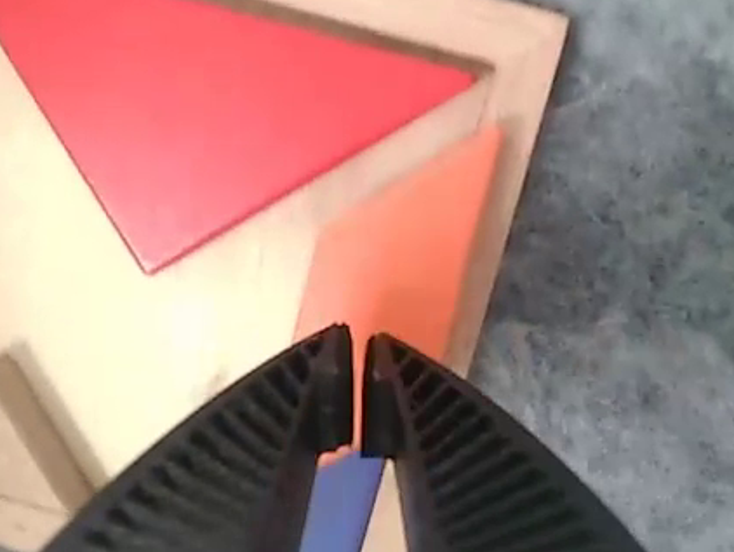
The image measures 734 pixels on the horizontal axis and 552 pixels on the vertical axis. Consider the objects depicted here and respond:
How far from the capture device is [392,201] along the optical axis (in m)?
0.136

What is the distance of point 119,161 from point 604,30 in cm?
8.9

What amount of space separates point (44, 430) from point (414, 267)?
7.8 centimetres

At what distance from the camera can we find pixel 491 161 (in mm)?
131

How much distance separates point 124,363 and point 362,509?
0.175ft

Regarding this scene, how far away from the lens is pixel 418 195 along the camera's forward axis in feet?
0.441

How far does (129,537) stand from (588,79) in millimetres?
102

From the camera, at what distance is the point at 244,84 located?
0.444 feet

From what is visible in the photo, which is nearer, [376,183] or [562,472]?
[562,472]

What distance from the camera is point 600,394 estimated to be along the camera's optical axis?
147 mm

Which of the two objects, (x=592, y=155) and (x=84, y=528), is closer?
(x=84, y=528)

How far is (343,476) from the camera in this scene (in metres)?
0.149

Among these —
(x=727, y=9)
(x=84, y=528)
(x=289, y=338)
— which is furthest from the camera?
(x=289, y=338)

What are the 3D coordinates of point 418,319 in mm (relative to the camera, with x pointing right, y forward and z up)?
(9, 140, -8)

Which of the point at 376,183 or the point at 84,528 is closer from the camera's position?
the point at 84,528

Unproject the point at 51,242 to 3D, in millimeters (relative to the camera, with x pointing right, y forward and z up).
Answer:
(-59, 152, 6)

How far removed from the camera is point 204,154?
13.9 cm

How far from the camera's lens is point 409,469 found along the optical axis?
100 mm

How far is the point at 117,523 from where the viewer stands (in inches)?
3.48

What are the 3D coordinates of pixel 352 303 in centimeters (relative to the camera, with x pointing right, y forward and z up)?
(-0.3, 14.2, -0.5)

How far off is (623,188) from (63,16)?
0.103 metres

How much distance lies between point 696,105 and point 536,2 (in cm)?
3.4

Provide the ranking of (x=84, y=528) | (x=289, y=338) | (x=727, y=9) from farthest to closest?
1. (x=289, y=338)
2. (x=727, y=9)
3. (x=84, y=528)
